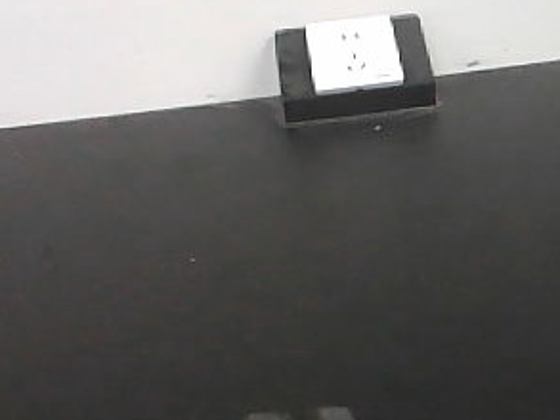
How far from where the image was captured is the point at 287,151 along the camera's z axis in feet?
2.72

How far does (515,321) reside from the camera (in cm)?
54.8

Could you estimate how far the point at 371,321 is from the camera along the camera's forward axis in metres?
0.56

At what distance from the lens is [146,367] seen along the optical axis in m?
0.55

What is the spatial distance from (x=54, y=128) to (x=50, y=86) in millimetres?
43

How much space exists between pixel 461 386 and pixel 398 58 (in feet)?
1.54

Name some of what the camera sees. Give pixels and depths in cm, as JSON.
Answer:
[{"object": "wall socket", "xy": [356, 63], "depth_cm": 89.5}]

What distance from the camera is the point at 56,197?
79.2cm

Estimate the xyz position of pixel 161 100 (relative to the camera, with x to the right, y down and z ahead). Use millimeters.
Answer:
(-121, -112, 966)

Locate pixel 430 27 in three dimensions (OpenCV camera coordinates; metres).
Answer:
(0.152, -0.184, 0.953)

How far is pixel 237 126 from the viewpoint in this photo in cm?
89.8

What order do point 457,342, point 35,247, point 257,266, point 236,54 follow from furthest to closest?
point 236,54
point 35,247
point 257,266
point 457,342

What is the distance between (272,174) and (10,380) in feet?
1.01

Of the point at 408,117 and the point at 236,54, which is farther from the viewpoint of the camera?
the point at 236,54

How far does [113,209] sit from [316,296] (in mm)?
230

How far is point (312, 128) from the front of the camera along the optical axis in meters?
0.87

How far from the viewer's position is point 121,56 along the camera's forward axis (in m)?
0.95

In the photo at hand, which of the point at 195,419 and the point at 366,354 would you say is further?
the point at 366,354
